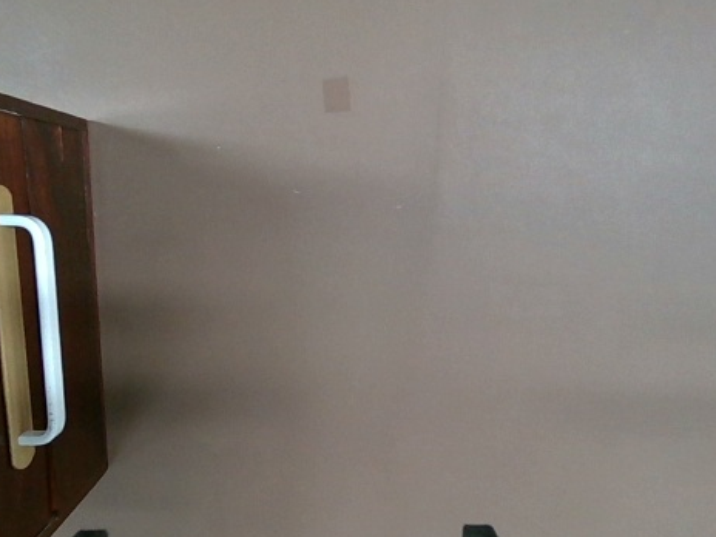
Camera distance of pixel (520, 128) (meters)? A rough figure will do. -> About 0.56 m
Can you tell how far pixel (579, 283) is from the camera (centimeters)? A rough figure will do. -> About 58 cm
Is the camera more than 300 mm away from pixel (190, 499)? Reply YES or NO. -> YES
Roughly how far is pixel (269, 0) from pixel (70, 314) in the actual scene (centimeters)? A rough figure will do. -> About 32 cm
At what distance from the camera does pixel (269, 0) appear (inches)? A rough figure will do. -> About 21 in
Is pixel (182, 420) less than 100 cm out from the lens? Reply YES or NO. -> YES
